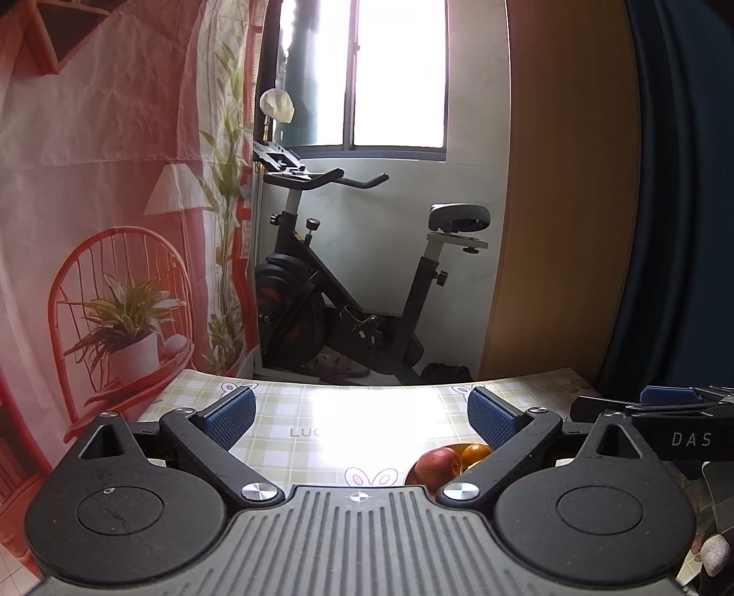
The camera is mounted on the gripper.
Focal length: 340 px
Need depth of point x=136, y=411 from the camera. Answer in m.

0.638m

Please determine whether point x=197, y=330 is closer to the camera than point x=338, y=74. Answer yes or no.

yes

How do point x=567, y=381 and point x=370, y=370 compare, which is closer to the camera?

point x=567, y=381

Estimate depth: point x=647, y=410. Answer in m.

0.128m

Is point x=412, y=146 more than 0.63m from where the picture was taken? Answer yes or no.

yes

